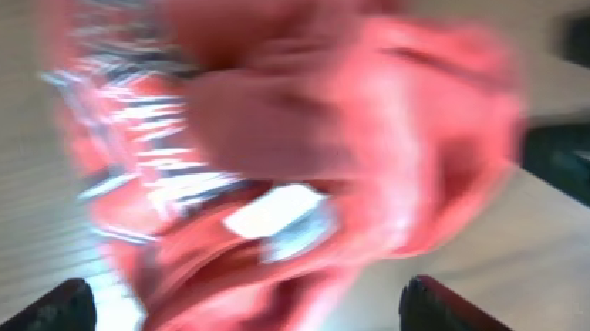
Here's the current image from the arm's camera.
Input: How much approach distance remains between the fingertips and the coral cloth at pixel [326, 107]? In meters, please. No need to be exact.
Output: Looks like 0.07m.
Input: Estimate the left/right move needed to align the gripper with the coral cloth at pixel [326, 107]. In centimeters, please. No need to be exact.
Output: Looks like 3cm to the right.
